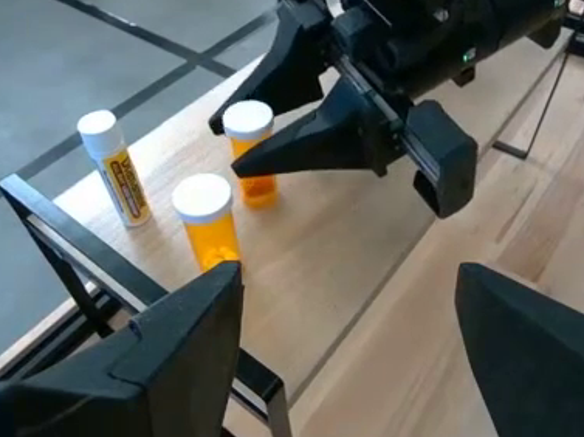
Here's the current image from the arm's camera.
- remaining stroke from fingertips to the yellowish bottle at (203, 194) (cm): 11.8
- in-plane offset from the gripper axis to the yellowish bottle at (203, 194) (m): 0.061 to the left; 0.020 down
